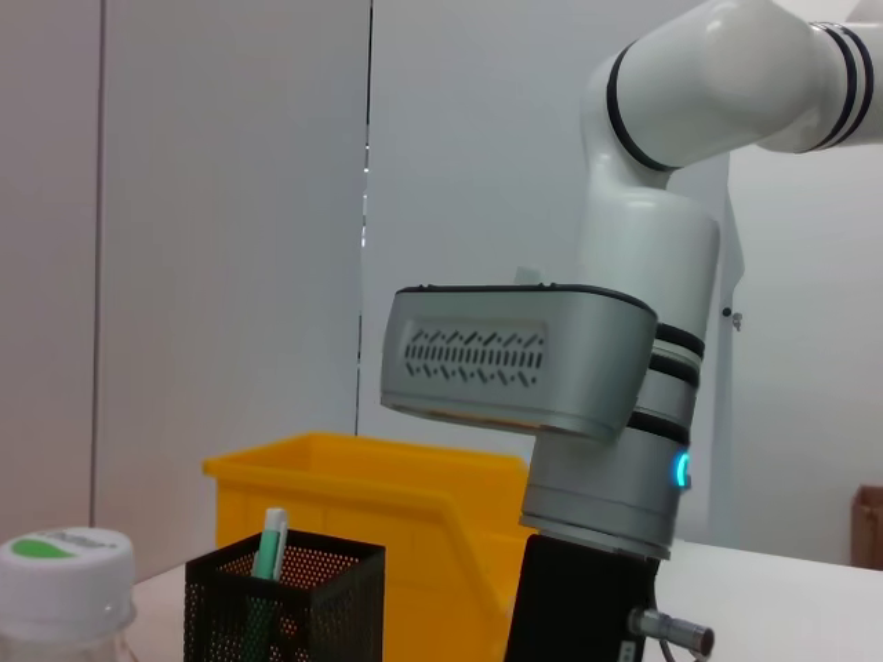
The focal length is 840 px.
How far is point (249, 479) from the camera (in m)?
0.557
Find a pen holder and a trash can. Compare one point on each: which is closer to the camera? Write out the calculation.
Pen holder: pixel (283, 597), depth ≈ 37.6 cm
Trash can: pixel (402, 517), depth ≈ 51.5 cm
Depths: 37.6 < 51.5
Answer: pen holder
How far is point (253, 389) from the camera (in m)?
0.808
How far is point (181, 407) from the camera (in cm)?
71.5
